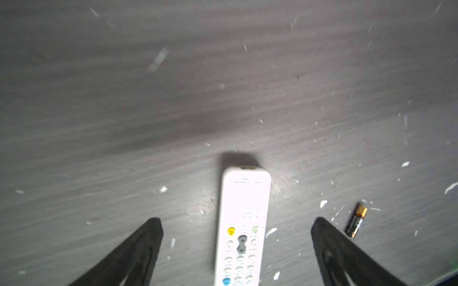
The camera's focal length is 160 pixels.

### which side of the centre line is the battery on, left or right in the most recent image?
right

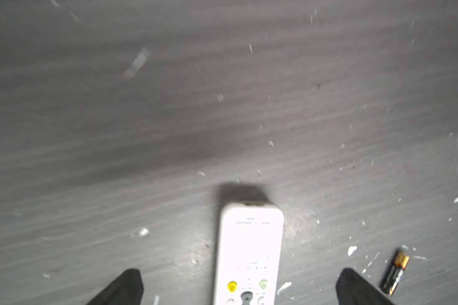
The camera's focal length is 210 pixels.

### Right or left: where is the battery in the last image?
right

